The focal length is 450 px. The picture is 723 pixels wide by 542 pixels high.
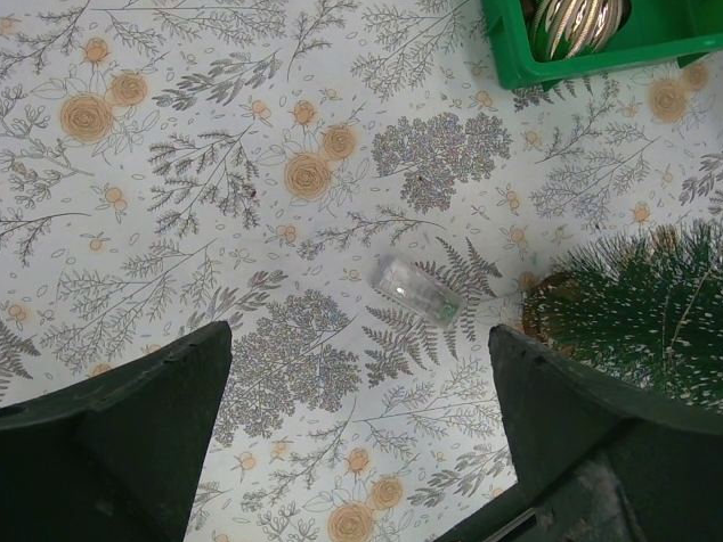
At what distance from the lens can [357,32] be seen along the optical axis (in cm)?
39.4

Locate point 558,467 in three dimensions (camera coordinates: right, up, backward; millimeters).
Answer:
(43, -43, -95)

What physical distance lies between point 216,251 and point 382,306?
0.149 metres

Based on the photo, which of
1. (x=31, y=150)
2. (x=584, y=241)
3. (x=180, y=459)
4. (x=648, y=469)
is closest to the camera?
(x=648, y=469)

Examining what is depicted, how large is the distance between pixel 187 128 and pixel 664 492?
390 mm

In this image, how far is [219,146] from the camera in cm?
37.3

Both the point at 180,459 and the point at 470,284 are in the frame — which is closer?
the point at 180,459

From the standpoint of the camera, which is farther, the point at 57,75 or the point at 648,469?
the point at 57,75

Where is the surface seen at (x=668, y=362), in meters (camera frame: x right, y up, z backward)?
(0.144, -0.043, -0.206)

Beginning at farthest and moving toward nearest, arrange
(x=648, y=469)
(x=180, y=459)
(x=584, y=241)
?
(x=584, y=241) > (x=180, y=459) > (x=648, y=469)

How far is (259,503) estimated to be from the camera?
1.209ft

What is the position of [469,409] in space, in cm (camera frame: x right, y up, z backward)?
(9.7, -12.5, -39.8)

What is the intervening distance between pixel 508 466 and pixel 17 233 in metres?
0.459

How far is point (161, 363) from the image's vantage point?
10.1cm

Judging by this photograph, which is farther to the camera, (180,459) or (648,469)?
(180,459)

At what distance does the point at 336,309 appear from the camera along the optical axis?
15.09 inches

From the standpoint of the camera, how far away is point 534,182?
0.414 m

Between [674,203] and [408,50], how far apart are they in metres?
0.301

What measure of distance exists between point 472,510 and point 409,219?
269 mm

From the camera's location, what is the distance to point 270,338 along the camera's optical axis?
1.228 ft

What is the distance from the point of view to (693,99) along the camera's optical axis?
1.455 ft

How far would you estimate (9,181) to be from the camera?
348 millimetres

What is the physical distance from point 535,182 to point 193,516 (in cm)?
41.8
